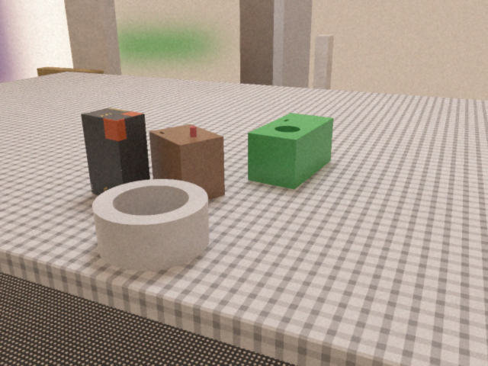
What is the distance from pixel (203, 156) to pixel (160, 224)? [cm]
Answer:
16.1
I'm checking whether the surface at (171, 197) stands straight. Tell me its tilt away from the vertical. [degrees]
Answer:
0
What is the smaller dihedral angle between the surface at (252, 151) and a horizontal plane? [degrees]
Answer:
90
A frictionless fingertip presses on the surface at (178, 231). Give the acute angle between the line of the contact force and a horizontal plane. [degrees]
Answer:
0
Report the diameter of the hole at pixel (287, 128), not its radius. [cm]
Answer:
3.6
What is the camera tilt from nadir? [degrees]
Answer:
69
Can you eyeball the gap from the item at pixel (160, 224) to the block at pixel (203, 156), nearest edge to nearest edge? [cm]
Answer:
3.1
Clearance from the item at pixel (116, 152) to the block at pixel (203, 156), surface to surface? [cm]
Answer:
1.1
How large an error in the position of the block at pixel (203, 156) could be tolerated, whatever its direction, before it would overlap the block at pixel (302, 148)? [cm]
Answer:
5.7
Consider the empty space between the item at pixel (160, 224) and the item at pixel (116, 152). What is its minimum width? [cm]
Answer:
5.1
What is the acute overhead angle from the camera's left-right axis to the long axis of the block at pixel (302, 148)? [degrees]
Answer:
60
